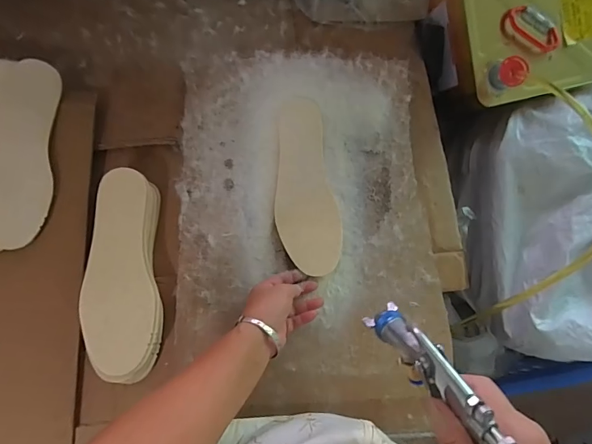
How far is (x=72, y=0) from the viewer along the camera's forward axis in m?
0.69

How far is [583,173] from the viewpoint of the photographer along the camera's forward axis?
1.881ft

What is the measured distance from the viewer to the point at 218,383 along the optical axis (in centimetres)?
38.0

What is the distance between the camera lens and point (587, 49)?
613 millimetres

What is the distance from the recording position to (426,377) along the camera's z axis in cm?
27.2

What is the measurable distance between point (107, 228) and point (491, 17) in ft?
2.17

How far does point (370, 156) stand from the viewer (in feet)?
1.95

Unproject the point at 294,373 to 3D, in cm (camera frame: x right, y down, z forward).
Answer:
(-0.2, 20.8, 53.8)

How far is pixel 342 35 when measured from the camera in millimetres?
678

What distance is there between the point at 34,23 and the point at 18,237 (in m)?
0.40

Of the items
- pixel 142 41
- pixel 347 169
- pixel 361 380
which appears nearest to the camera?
pixel 361 380

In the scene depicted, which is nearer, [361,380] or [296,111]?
[361,380]

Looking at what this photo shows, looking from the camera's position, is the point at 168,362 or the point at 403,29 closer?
the point at 168,362

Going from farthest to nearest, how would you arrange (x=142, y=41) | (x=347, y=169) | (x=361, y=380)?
1. (x=142, y=41)
2. (x=347, y=169)
3. (x=361, y=380)

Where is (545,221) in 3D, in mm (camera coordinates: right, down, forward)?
(392, -1, 598)

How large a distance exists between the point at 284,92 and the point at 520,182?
0.40 metres

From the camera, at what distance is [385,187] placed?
0.59m

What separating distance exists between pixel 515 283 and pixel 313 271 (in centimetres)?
33.0

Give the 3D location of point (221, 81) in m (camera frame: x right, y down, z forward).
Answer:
(-0.116, -0.219, 0.603)

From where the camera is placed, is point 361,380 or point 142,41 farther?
point 142,41

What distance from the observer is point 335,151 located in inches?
23.13

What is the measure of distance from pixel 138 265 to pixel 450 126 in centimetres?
65.8

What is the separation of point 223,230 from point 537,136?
507 millimetres
